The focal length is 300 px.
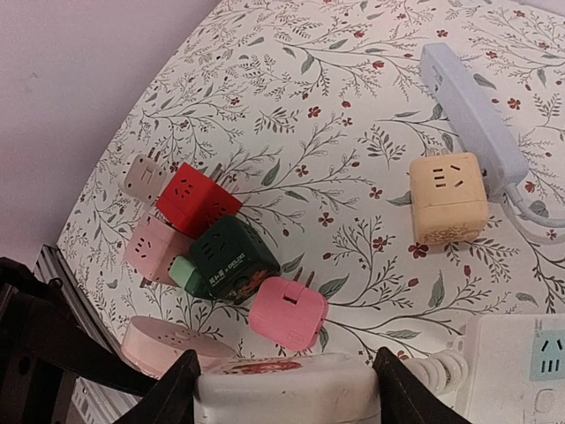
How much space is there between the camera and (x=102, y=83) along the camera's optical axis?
49.8 centimetres

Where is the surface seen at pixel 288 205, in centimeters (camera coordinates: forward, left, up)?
(31.2, -0.5, 0.5)

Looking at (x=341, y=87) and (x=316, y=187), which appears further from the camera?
(x=341, y=87)

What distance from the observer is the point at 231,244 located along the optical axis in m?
0.253

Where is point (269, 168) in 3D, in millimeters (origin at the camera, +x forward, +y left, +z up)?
(339, 16, 48)

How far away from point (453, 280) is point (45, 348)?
0.273 m

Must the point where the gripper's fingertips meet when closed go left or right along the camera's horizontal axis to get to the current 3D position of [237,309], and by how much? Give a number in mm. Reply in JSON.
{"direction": "left", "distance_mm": 47}

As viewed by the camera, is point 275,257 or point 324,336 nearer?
point 324,336

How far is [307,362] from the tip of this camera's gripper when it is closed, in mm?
7

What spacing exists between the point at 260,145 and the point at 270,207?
0.084 m

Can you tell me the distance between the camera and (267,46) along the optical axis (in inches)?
16.91

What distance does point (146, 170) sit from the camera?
0.369 meters

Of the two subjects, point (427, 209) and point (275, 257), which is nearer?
point (427, 209)

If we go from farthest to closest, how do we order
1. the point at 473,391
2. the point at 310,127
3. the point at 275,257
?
the point at 310,127
the point at 275,257
the point at 473,391

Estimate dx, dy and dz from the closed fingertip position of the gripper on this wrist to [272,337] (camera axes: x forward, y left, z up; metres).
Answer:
(0.160, 0.011, -0.061)

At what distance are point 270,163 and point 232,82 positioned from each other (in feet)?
0.580

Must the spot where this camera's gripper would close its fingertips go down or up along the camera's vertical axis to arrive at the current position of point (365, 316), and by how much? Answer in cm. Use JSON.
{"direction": "down", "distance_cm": 3.9}

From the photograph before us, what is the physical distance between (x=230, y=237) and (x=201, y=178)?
0.074 meters

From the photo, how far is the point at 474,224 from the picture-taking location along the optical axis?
189mm

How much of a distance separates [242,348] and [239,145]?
23.8cm

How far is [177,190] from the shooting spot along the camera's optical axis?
0.980 feet

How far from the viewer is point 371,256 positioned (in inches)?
10.23

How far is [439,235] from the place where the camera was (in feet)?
0.698

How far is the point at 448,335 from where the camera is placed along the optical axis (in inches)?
8.23

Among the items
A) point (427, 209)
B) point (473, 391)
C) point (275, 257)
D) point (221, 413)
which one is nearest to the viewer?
point (221, 413)

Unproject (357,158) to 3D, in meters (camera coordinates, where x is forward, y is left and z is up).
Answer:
(0.300, -0.076, 0.053)

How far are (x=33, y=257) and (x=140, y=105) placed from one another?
41.1 cm
